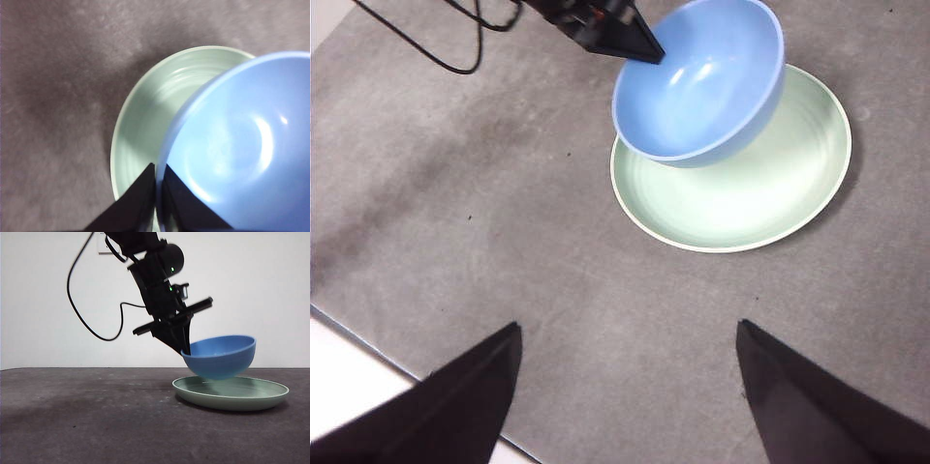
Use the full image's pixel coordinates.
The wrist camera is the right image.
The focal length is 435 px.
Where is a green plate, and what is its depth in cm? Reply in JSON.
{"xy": [746, 185], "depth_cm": 37.9}
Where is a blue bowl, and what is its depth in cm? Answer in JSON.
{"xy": [702, 81], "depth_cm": 38.7}
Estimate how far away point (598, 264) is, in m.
0.389
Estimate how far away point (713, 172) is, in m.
0.394
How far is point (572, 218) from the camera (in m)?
0.419
